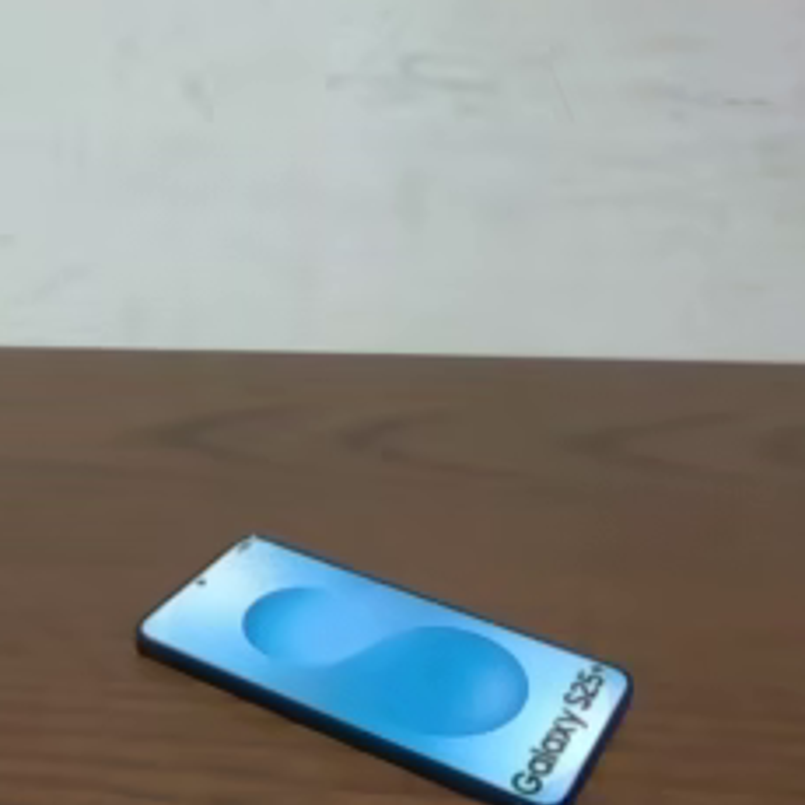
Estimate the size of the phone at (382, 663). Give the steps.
True span ≈ 15.6 cm
Edges: (190, 582), (596, 753)
Span in the image = sqrt((596 - 190)^2 + (753 - 582)^2) = 441 px
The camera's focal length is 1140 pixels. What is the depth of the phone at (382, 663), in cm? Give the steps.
Depth = focal length * true span / span in the image = 1140 * 15.6 / 441 = 40.3 cm
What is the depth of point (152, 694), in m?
0.38
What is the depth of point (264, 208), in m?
0.58
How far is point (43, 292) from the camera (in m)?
0.59
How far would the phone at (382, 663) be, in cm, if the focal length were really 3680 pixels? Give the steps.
Depth = focal length * true span / span in the image = 3680 * 15.6 / 441 = 130.2 cm
